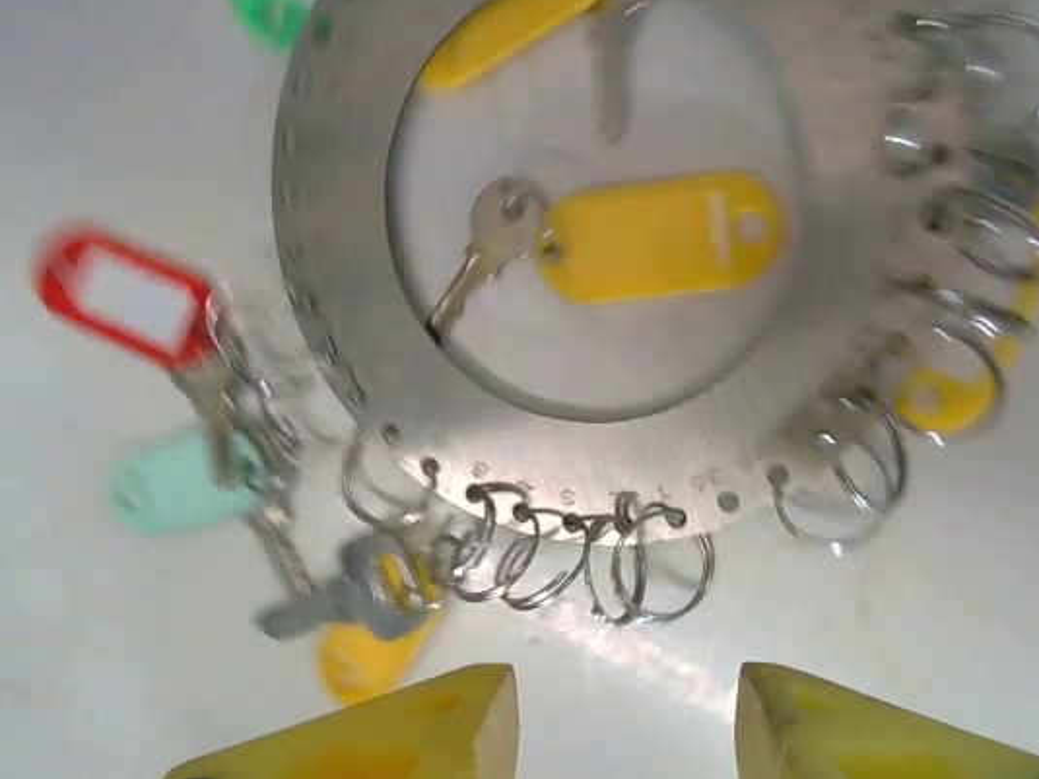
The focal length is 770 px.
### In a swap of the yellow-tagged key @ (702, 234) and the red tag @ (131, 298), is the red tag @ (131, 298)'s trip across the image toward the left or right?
Right.

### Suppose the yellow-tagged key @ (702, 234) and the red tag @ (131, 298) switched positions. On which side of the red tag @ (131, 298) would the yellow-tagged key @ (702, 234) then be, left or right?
Left.

